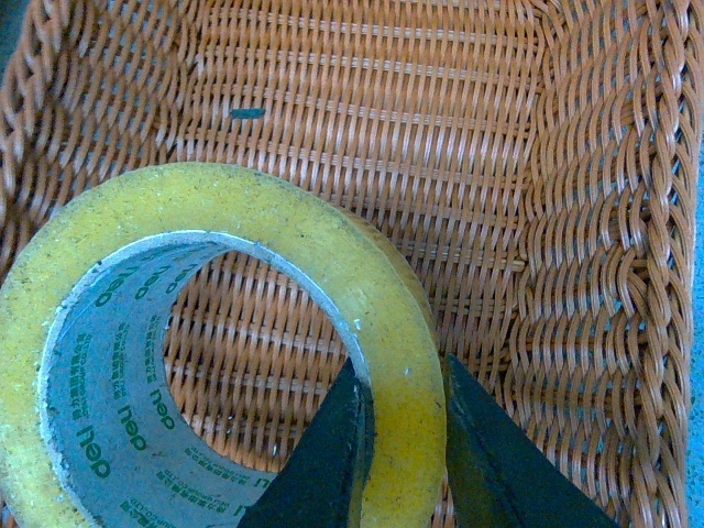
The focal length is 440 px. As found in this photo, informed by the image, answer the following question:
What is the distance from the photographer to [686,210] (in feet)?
0.457

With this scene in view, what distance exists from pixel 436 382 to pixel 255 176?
0.178 ft

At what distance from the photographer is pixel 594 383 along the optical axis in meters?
0.151

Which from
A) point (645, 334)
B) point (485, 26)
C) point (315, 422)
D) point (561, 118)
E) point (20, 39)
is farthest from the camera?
point (485, 26)

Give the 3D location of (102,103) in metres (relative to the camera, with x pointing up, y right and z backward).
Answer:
(0.068, -0.103, -0.178)

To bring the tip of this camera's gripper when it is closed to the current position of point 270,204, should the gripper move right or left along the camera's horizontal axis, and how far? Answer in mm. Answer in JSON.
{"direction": "left", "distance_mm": 24}

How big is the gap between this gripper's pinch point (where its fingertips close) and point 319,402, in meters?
0.088

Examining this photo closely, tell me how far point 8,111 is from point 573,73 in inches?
8.73

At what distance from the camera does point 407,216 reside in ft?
0.635

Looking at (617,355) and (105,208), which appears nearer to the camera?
(105,208)

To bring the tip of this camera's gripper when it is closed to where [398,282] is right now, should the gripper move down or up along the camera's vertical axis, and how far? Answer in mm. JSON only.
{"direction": "up", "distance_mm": 20}

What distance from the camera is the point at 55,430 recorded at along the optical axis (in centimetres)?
9.4

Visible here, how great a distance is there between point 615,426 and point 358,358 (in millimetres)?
106

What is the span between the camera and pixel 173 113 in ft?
0.673

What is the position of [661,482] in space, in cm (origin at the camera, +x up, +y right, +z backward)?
(-6.3, 9.1, -12.8)

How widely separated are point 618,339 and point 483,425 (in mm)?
95

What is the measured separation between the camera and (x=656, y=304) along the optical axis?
135mm

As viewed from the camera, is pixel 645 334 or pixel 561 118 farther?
pixel 561 118

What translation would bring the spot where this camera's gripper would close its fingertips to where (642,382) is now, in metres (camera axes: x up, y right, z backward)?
(-0.013, 0.082, -0.034)

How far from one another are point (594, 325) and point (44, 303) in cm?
16.4

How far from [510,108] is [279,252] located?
0.161 m

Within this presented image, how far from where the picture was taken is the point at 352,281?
0.284 ft

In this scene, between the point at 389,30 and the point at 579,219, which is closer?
the point at 579,219

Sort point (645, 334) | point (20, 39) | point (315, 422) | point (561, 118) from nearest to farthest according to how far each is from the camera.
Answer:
point (315, 422) → point (645, 334) → point (20, 39) → point (561, 118)

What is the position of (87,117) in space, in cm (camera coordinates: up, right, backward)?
(6.1, -10.6, -17.4)

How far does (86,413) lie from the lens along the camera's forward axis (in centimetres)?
10.5

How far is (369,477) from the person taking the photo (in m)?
0.087
